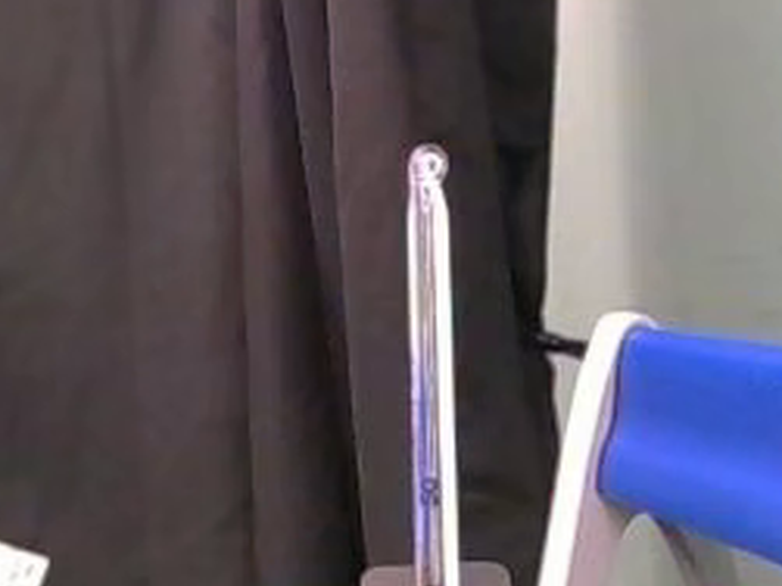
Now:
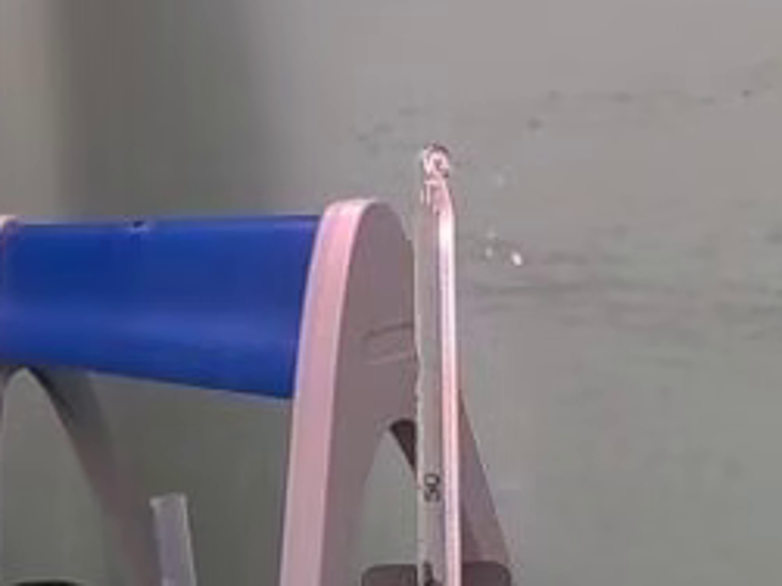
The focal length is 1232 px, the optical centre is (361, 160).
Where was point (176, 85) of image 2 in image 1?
[778, 134]
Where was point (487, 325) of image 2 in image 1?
out of view
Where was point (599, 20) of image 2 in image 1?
out of view
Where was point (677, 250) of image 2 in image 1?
out of view
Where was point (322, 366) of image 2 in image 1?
out of view
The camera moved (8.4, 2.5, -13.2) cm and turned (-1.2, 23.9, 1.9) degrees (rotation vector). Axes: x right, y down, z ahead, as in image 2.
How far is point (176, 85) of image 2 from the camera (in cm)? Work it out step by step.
Match in image 1: (778, 134)
Lens distortion: small
With the camera's turn undone = (778, 134) rotated by (1.2, -23.9, -1.9) degrees = (248, 105)
Disparity in x = 248 − 176 = 72 px
Pixels from centre = 248 − 361 = -113 px
Depth = (focal length × move right − pixels from centre × move ahead) / disparity = (1232 × 8.4 − (-113) × (-13.2)) / 72 = (10348.8 − 1491.6) / 72 = 8857.2 / 72 = 123.0 cm
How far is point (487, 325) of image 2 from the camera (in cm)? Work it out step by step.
Match in image 1: out of view, so can't triangulate
Depth by eye ≈ 92.2 cm
